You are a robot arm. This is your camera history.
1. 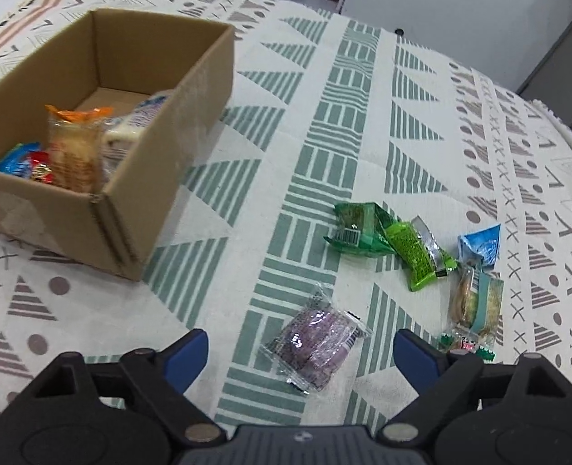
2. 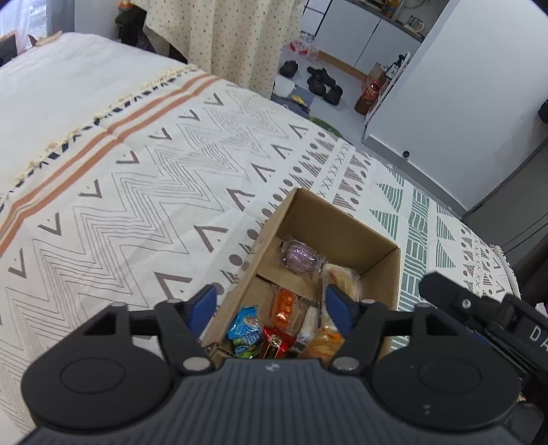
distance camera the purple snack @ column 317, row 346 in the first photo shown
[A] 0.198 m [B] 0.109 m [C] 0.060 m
[A]

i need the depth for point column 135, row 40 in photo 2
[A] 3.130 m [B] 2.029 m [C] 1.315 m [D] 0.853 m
[D]

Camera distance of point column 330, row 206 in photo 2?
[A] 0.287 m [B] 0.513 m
[A]

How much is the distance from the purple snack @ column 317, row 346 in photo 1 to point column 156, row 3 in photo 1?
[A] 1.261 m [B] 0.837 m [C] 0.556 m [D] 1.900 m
[C]

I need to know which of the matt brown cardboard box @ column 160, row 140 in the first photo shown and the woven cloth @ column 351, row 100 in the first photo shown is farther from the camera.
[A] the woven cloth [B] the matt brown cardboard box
[A]

